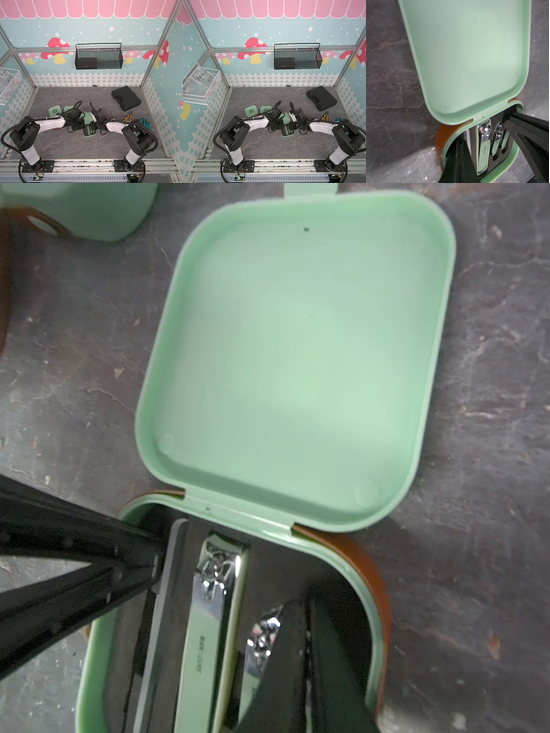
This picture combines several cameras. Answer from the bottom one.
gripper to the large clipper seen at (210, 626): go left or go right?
Left.
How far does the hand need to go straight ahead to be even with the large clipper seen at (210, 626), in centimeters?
~0.9 cm.
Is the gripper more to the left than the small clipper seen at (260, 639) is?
No.
